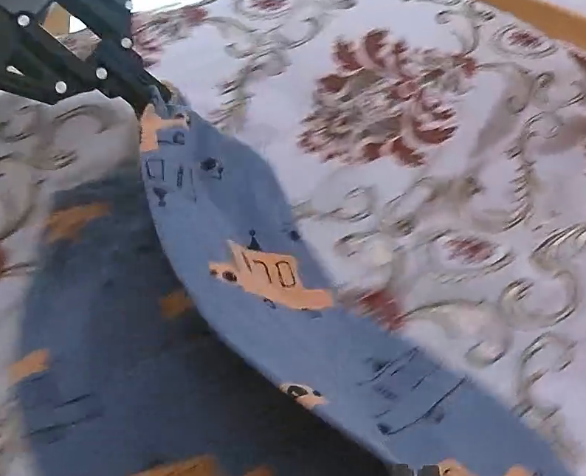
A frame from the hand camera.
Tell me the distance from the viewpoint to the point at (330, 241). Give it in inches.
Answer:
16.5 in
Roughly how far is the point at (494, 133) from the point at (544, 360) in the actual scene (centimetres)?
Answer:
24.1 cm
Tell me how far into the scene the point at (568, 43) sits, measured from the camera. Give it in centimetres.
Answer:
58.8 cm
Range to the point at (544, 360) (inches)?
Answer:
13.1 in
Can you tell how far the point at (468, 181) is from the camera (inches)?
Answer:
18.2 in
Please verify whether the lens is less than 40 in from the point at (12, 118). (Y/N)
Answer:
Y
